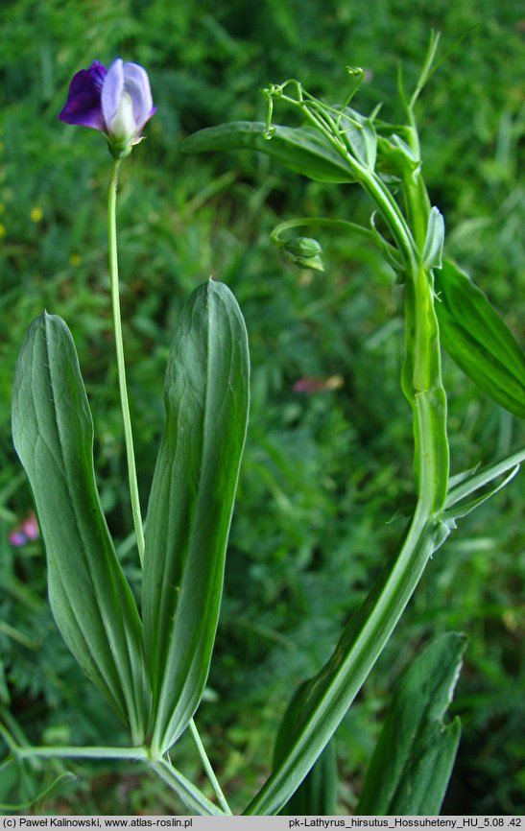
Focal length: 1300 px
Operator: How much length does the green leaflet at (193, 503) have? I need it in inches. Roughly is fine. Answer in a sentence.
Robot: A ruler laid along the green leaflet at (193, 503) would read about 2 inches.
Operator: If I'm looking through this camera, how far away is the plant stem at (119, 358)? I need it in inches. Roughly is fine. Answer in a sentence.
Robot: The depth of the plant stem at (119, 358) is 6 inches.
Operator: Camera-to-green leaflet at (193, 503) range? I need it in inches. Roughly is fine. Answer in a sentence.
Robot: The camera depth at the green leaflet at (193, 503) is 6 inches.
